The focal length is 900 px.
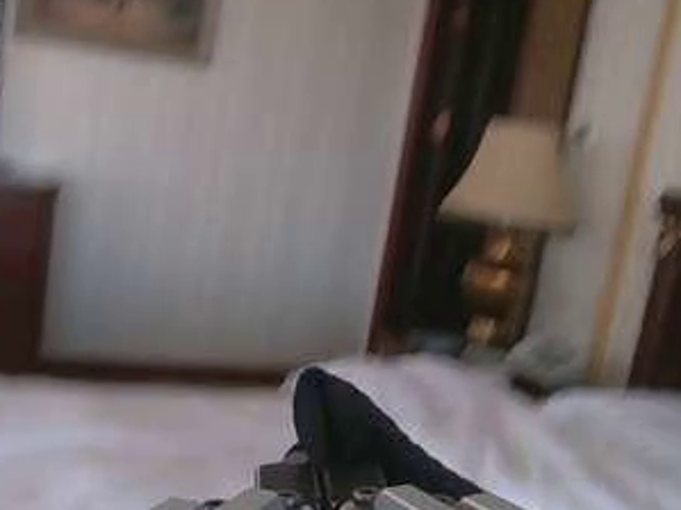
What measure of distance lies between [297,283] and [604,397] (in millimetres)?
2035

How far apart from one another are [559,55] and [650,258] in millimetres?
840

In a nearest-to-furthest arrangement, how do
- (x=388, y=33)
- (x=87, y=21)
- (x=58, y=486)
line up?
(x=58, y=486) → (x=87, y=21) → (x=388, y=33)

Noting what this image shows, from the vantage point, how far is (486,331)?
2950 millimetres

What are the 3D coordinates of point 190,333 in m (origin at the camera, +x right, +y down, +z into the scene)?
(-0.666, 0.346, 3.920)

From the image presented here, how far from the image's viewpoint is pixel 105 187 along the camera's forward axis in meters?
3.663

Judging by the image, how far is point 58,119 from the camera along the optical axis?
353.7 cm

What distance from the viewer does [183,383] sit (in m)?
3.828

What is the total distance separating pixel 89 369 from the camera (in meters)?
3.724

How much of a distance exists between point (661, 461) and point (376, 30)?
8.355 ft

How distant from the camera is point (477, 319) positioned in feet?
9.782

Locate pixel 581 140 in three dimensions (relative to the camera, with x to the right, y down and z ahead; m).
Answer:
(0.779, -0.374, 3.003)

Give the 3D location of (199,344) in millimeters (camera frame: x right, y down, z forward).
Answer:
(-629, 399, 3946)

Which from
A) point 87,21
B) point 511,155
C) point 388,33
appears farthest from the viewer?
point 388,33

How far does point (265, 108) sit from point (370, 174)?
0.586 metres

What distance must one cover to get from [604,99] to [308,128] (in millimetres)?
1433

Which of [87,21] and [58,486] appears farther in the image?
[87,21]

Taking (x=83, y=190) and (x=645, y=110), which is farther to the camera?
(x=83, y=190)

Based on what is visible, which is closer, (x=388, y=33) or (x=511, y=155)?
(x=511, y=155)

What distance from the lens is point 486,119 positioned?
12.245ft

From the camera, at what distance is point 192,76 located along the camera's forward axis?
3721mm

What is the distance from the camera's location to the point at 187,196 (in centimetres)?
380.9

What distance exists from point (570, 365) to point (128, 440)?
5.053 ft
